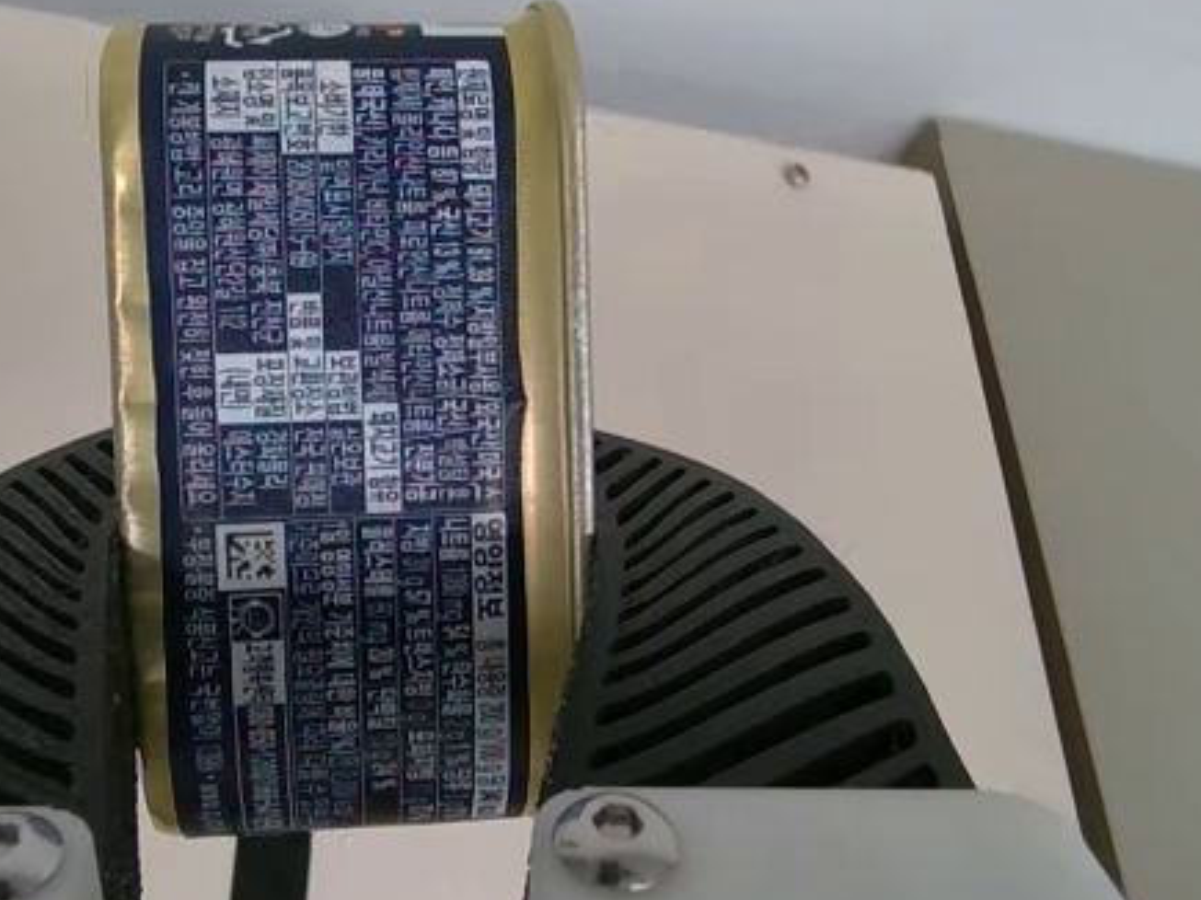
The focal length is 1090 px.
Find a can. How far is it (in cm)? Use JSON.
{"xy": [346, 200], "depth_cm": 10.1}
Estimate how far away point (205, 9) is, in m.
0.54
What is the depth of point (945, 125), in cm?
60.4
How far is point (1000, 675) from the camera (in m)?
0.46
